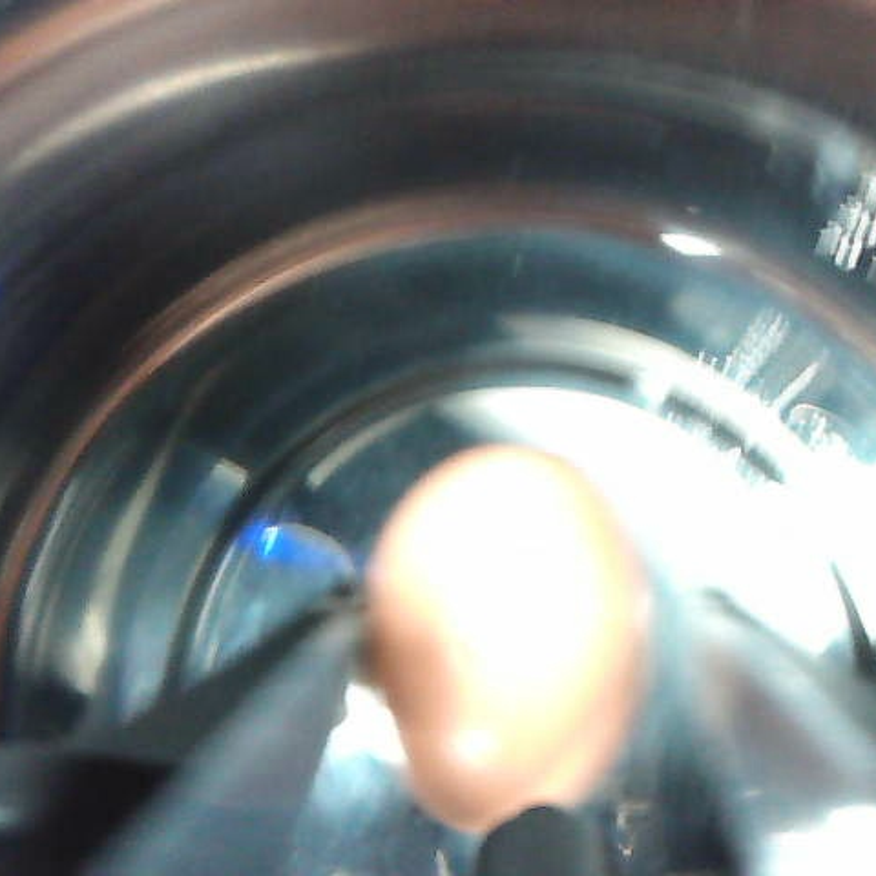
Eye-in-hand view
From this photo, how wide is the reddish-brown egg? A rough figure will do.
46 millimetres
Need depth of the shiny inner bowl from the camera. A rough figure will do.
172 millimetres or so.
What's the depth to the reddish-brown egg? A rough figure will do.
Its depth is about 122 millimetres.
